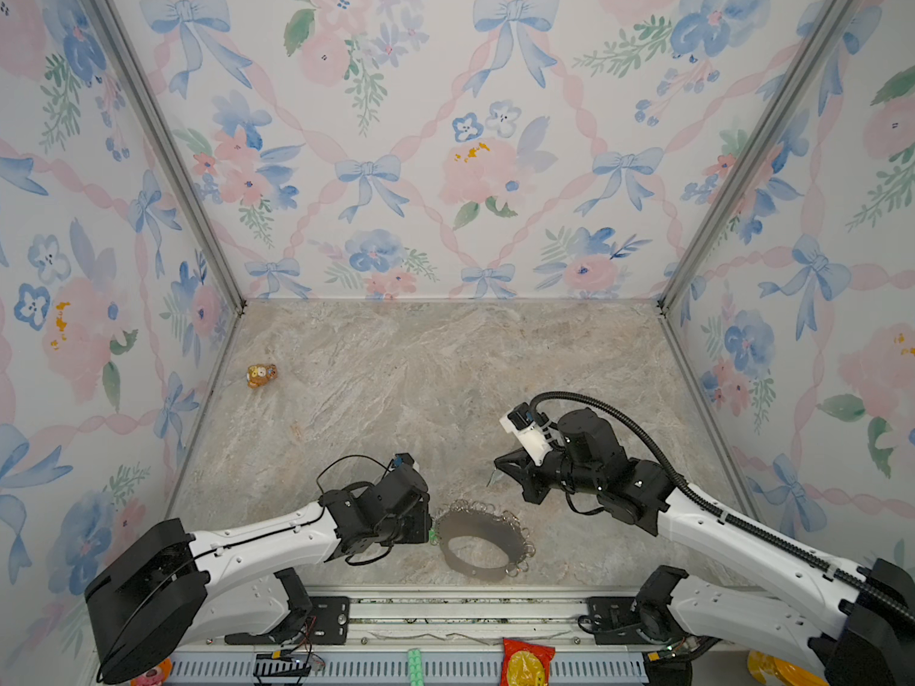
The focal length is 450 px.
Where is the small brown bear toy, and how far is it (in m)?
(257, 375), 1.036 m
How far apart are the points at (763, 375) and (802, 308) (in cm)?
15.8
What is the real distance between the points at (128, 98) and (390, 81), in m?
0.478
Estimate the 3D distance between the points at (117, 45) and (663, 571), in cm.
123.3
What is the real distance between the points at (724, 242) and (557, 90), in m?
0.542
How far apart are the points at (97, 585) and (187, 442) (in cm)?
61.4
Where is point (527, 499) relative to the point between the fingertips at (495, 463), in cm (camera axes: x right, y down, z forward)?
3.7, 3.5, -8.3
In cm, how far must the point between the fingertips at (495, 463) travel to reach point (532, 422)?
13.9
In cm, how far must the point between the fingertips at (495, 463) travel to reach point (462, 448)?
18.5
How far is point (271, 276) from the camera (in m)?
1.214
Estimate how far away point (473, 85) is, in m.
0.852
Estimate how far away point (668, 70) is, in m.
0.828
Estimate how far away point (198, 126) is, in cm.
90.3
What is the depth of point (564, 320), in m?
1.199
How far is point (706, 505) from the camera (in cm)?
52.9
